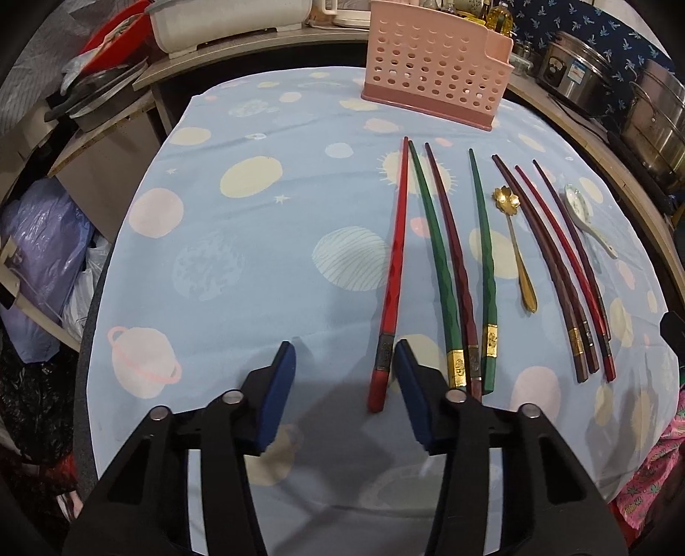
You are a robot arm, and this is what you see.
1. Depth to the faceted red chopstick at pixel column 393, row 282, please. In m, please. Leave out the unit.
0.148
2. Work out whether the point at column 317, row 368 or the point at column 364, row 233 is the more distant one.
point at column 364, row 233
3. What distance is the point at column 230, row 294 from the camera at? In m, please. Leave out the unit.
0.140
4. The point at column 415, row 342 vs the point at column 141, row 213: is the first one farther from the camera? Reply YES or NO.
NO
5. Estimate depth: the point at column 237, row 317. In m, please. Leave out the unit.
0.134
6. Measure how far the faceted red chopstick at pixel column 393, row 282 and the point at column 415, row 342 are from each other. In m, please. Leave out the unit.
0.036
